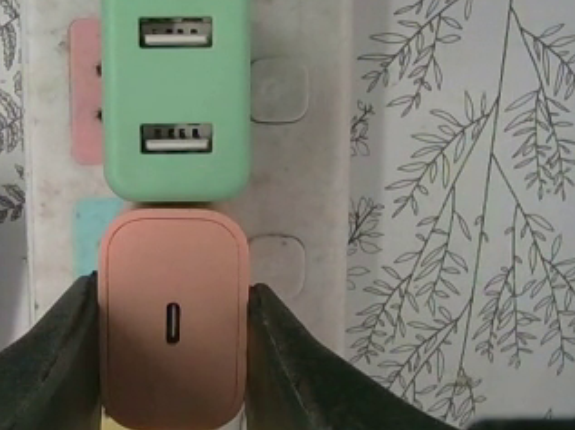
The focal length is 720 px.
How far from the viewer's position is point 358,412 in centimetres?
8.2

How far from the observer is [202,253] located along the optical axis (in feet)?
0.42

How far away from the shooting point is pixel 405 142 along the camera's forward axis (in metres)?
0.21

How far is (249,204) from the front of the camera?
0.560 ft

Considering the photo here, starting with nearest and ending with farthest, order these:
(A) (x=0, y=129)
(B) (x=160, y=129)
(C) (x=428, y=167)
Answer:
(B) (x=160, y=129) < (A) (x=0, y=129) < (C) (x=428, y=167)

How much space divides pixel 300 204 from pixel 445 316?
68 mm

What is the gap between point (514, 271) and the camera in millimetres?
217

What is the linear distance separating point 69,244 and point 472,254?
0.377ft

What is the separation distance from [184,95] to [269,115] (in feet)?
0.17

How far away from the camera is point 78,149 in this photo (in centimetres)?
16.3

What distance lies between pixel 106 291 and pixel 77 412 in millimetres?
44

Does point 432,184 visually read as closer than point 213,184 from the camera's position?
No

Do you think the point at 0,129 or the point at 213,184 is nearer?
the point at 213,184

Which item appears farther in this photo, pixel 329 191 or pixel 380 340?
pixel 380 340

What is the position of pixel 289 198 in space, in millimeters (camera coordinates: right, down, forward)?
(0, -4, 172)

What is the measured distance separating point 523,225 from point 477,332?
3.4 cm

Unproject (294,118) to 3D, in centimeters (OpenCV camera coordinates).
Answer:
(0.1, -2.3, 16.9)

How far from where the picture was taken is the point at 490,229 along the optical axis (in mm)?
214

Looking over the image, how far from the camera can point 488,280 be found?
0.708 feet

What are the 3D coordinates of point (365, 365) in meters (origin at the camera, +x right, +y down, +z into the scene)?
(0.022, 0.044, 0.214)

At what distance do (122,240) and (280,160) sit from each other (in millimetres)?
56

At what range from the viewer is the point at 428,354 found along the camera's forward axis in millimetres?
216

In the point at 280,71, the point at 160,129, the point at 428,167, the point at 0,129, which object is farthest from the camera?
the point at 428,167
